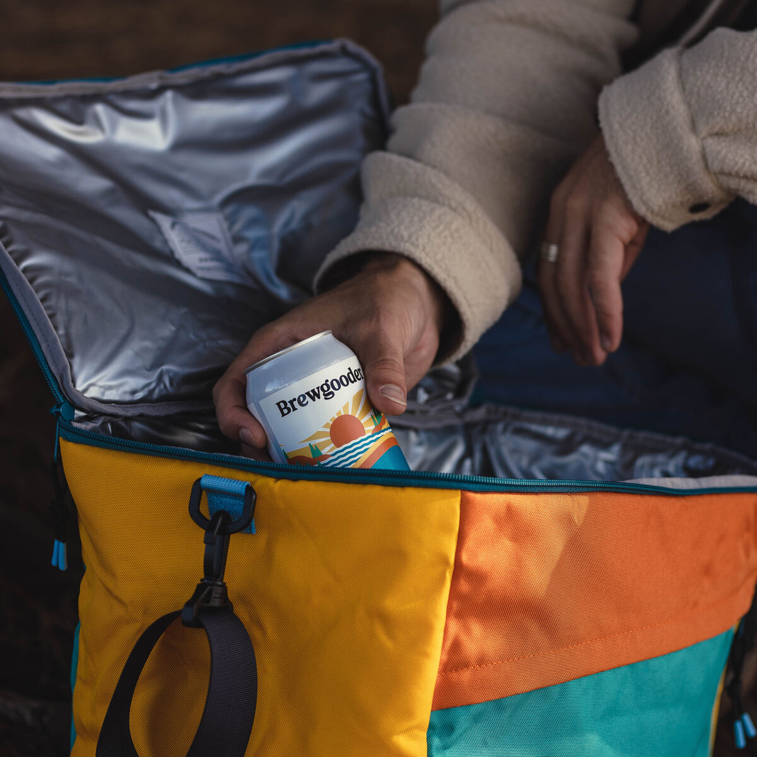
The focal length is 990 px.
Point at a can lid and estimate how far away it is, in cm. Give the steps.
Location: (286, 350)
Edge pixels: (245, 370), (330, 329)
Size in the image = √((330 - 245)² + (370 - 329)²) = 94 px
Physical size ≈ 5.4 cm
Distance = focal length × physical size / size in the image = 990 × 5.4 / 94 = 56.9 cm
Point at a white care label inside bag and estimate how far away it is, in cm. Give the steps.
Location: (201, 245)
Edge pixels: (148, 211), (243, 280)
Size in the image = √((243 - 148)² + (280 - 211)²) = 117 px
Physical size ≈ 8.3 cm
Distance = focal length × physical size / size in the image = 990 × 8.3 / 117 = 70.2 cm
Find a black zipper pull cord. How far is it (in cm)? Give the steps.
Location: (59, 517)
Edge pixels: (56, 461), (61, 570)
Size in the image = √((61 - 56)² + (570 - 461)²) = 109 px
Physical size ≈ 6.6 cm
Distance = focal length × physical size / size in the image = 990 × 6.6 / 109 = 59.9 cm
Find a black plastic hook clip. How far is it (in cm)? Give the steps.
Location: (215, 552)
Edge pixels: (198, 627), (248, 485)
Size in the image = √((248 - 198)² + (627 - 485)²) = 151 px
Physical size ≈ 7.8 cm
Distance = focal length × physical size / size in the image = 990 × 7.8 / 151 = 51.1 cm
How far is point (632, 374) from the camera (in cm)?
87.4
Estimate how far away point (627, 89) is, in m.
0.671
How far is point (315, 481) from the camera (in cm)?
51.8
